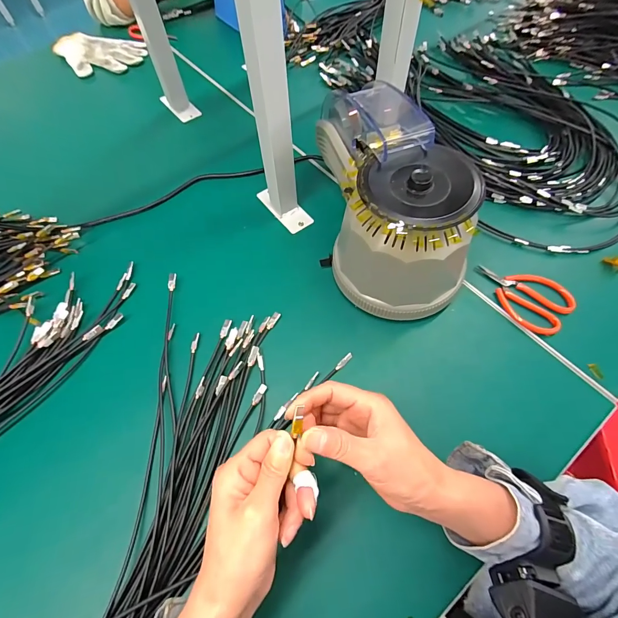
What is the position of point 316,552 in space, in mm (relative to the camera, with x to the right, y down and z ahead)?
(7, 225, 319)

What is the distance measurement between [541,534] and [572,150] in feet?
1.842

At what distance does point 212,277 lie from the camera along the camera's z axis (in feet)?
1.519

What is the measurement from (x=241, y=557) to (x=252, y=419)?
0.556ft

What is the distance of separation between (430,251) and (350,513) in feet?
0.867

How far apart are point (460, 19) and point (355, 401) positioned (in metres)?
0.958

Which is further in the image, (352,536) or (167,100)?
(167,100)

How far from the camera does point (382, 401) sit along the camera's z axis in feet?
0.869

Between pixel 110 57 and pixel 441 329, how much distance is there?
2.856ft

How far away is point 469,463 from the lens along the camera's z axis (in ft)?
1.044

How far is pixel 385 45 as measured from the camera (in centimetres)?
42.5

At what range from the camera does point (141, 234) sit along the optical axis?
505mm

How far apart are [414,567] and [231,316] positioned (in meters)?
0.323

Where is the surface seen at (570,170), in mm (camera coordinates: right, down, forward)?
(415, -219, 547)

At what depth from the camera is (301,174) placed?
1.825ft

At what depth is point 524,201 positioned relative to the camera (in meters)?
0.497

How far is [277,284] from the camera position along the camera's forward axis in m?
0.462

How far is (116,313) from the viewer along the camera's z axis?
17.36 inches

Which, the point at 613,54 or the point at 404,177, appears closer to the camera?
the point at 404,177

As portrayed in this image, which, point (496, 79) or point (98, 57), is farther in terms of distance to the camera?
point (98, 57)

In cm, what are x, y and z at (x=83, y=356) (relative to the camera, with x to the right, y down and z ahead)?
(-27.6, 5.8, 42.1)

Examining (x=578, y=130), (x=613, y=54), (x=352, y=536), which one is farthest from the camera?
(x=613, y=54)

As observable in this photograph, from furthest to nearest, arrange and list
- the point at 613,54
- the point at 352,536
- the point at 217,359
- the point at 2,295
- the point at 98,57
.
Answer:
the point at 98,57
the point at 613,54
the point at 2,295
the point at 217,359
the point at 352,536
